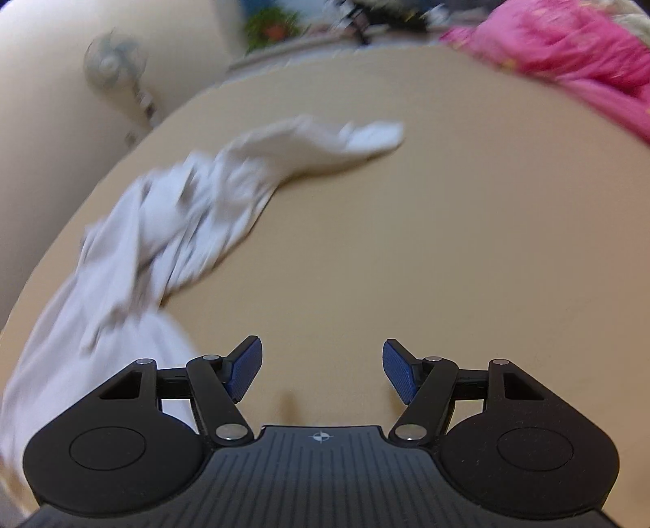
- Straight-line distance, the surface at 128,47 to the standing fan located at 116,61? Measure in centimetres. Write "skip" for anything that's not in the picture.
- 11.2 cm.
